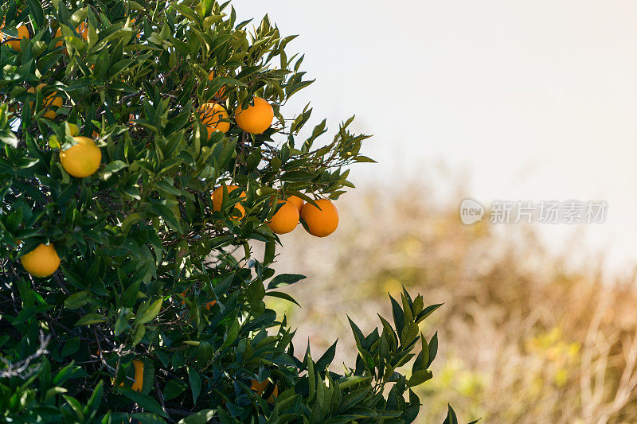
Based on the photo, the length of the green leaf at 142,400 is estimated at 0.3 feet.
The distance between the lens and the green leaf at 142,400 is 4.8 feet.
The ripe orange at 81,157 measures 0.2 feet across.
